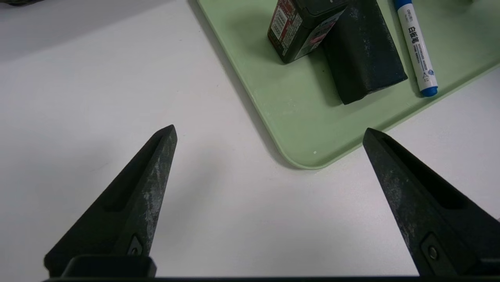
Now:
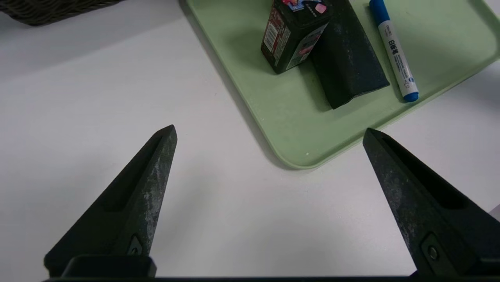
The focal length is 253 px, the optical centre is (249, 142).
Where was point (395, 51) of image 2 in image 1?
[415, 39]
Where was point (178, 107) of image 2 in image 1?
[177, 99]
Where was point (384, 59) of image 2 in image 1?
[403, 48]
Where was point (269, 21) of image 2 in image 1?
[278, 5]
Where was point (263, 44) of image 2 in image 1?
[270, 30]
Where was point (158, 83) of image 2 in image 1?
[156, 73]
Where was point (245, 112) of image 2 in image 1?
[249, 106]
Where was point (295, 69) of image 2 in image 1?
[305, 58]
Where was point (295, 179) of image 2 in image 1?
[301, 179]
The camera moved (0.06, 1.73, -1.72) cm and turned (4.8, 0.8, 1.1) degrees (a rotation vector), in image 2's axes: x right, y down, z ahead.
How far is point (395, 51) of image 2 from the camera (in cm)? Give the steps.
Match in image 1: (415, 39)
Lens distortion: small
Corrected for the turn = (415, 39) rotated by (-4.8, -0.8, -1.1) degrees = (403, 61)
Parallax in y = 61 - 51 = 10 px
Pixels from centre = 61 - 142 = -81 px
Depth = (focal length * move down - pixels from centre * move ahead) / parallax = (253 * 1.73 - (-81) * (-1.72)) / 10 = (437.69 - 139.32) / 10 = 298.37 / 10 = 29.8 cm
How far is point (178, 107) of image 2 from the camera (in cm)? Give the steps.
Match in image 1: (177, 99)
Lens distortion: small
Corrected for the turn = (177, 99) rotated by (-4.8, -0.8, -1.1) degrees = (173, 122)
Parallax in y = 122 - 107 = 15 px
Pixels from centre = 122 - 142 = -20 px
Depth = (focal length * move down - pixels from centre * move ahead) / parallax = (253 * 1.73 - (-20) * (-1.72)) / 15 = (437.69 - 34.4) / 15 = 403.29 / 15 = 26.9 cm
